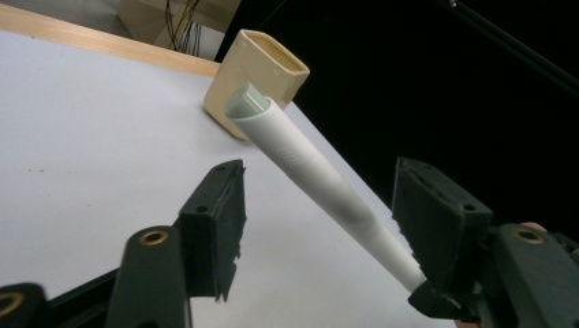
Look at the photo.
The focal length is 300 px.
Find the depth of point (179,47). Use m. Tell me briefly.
Depth: 1.57 m.
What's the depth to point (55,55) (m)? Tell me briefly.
That's 0.29 m.
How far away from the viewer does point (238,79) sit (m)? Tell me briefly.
Estimated at 0.33 m.
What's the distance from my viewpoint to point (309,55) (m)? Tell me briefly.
I'd say 1.39 m.
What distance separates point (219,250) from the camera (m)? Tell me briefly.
Its depth is about 0.07 m.
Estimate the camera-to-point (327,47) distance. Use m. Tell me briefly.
Looks like 1.33 m.
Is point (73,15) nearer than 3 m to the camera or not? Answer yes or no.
yes
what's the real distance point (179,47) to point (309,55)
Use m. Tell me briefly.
roughly 0.71 m
